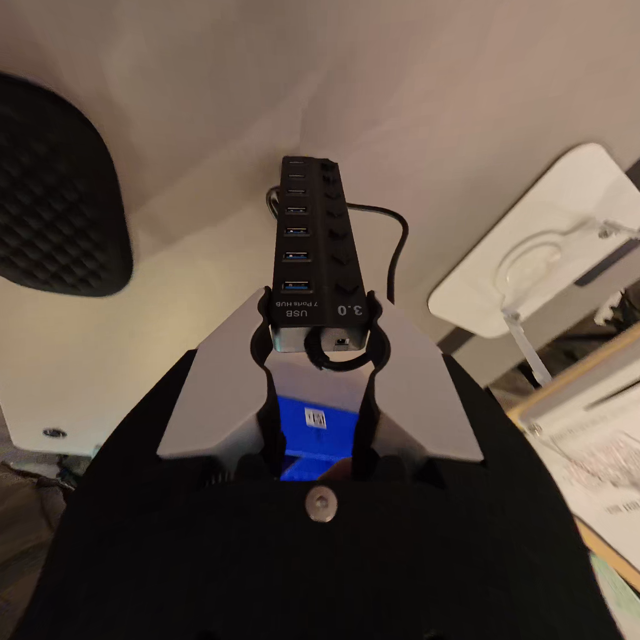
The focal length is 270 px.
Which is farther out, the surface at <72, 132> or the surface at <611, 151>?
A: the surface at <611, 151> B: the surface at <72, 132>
A: the surface at <611, 151>

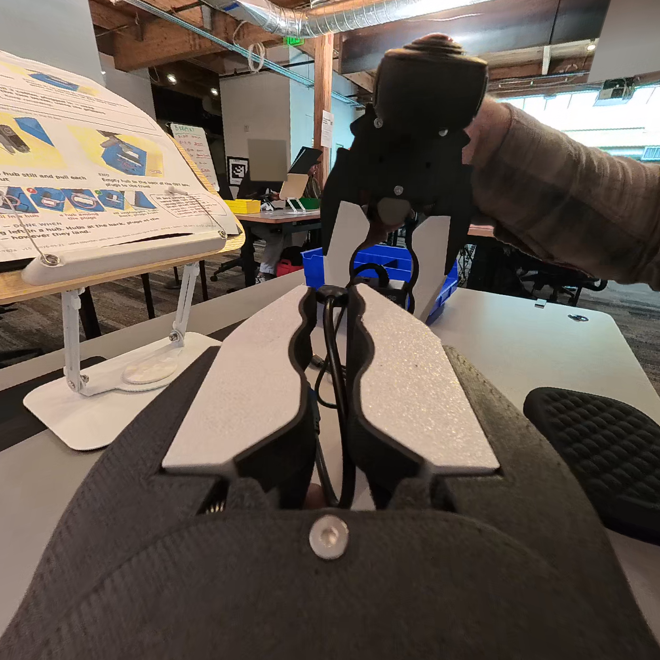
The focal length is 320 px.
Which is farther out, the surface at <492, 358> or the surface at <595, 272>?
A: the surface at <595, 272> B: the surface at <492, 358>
B: the surface at <492, 358>

